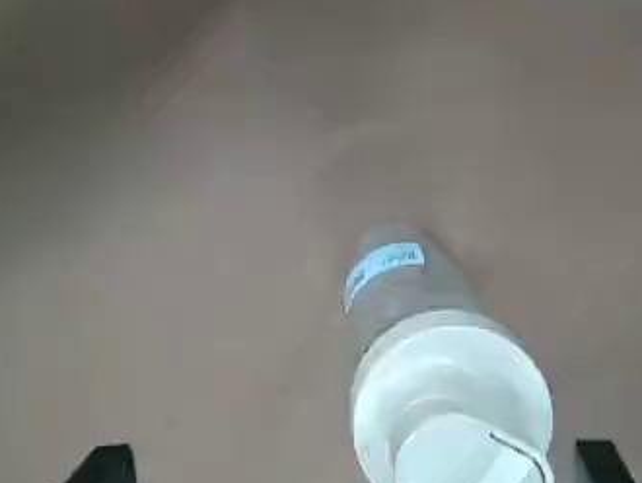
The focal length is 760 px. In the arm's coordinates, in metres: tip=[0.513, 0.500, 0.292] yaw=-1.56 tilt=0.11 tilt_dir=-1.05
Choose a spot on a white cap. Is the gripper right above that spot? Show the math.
White cap: at (452, 448)
Going straight down, the gripper lands at: (345, 248)
Gap right in the image ≈ 0.023 m
Gap up in the image ≈ -0.013 m
Image right, in the arm's axes = (cos(yaw), sin(yaw)) = (cos(-1.56), sin(-1.56)) = (0.011, -1.000)
Image up, in the arm's axes = (-sin(yaw), cos(yaw)) = (1.000, 0.011)
Move = gap right × image right + gap up × image up = 0.023 × (0.011, -1.000) + (-0.013) × (1.000, 0.011) = (-0.013, -0.023) m
New position = tip + move = (0.513, 0.500) + (-0.013, -0.023) = (0.500, 0.477) m
Distance to move = √((-0.013)² + (-0.023)²) = 0.026 m
Lined up (within 0.02 m)? 0.026 ≥ 0.02, so no
